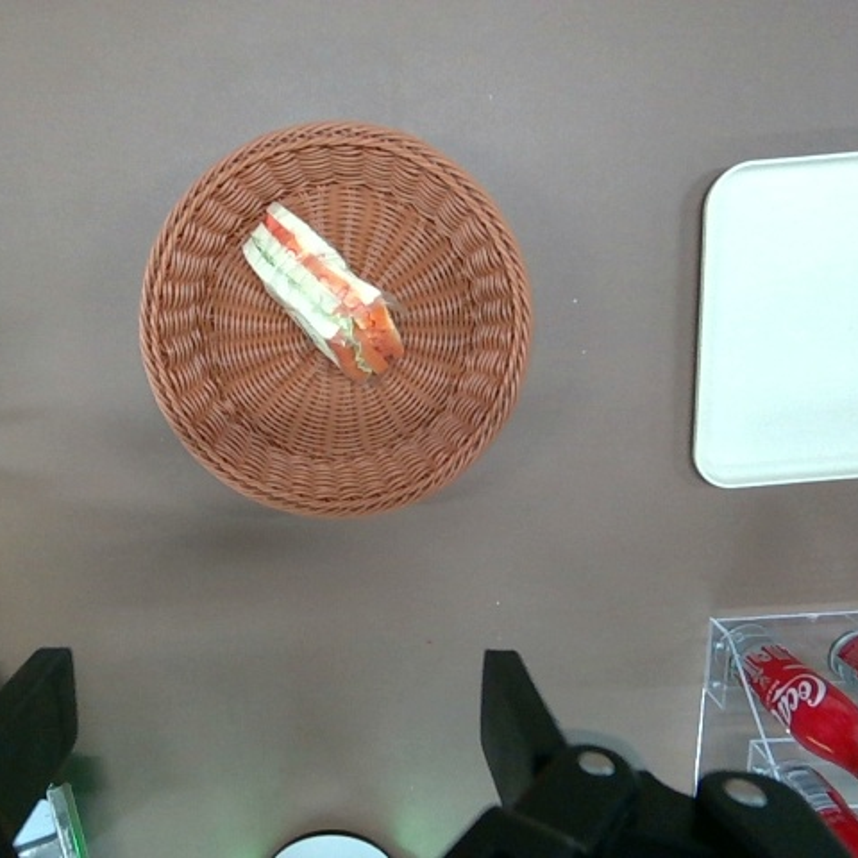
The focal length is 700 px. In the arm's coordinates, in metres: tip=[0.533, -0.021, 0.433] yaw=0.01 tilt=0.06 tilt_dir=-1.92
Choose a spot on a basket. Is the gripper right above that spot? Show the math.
Basket: pixel (313, 442)
Spot straight below the gripper: (327, 391)
Gap right in the image ≈ -0.012 m
Gap up in the image ≈ -0.043 m
Image right, in the arm's axes = (cos(yaw), sin(yaw)) = (cos(0.01), sin(0.01)) = (1.000, 0.010)
Image up, in the arm's axes = (-sin(yaw), cos(yaw)) = (-0.010, 1.000)
Move = gap right × image right + gap up × image up = -0.012 × (1.000, 0.010) + (-0.043) × (-0.010, 1.000) = (-0.012, -0.043) m
Target = tip + move = (0.533, -0.021) + (-0.012, -0.043) = (0.521, -0.064) m
Distance to move = √((-0.012)² + (-0.043)²) = 0.045 m
Lined up (within 0.02 m)? 0.045 ≥ 0.02, so no
